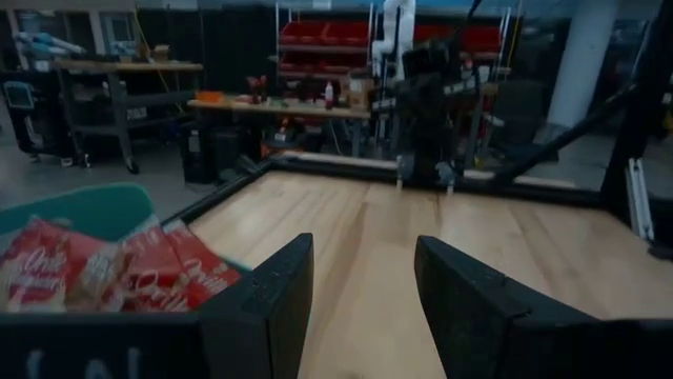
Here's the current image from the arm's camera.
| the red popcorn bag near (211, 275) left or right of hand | left |
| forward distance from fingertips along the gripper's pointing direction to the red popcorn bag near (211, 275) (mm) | 142 |
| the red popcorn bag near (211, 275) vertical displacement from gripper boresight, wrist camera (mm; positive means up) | -103 |
